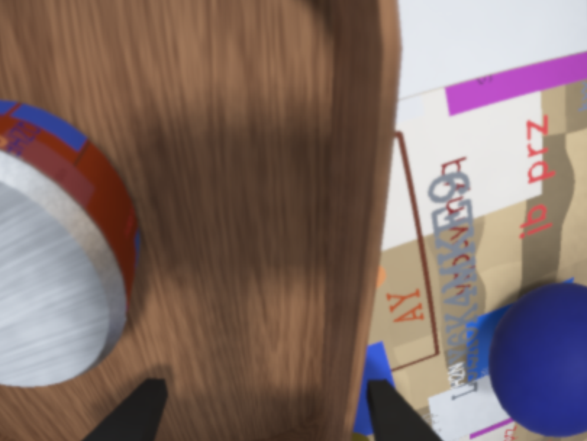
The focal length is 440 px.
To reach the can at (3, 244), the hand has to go left.
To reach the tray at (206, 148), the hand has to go left.
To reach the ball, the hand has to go right.
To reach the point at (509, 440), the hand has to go right.
